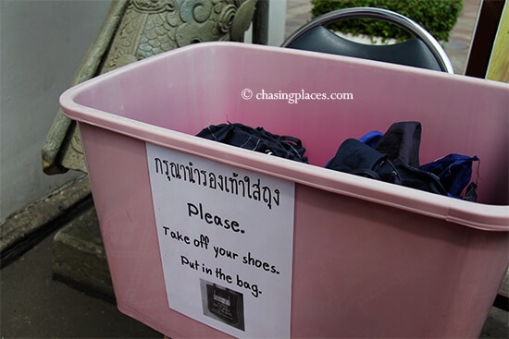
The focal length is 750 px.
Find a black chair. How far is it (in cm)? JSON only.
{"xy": [387, 54], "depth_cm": 206.0}
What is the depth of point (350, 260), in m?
1.26
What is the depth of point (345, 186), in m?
1.20
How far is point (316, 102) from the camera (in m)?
1.75
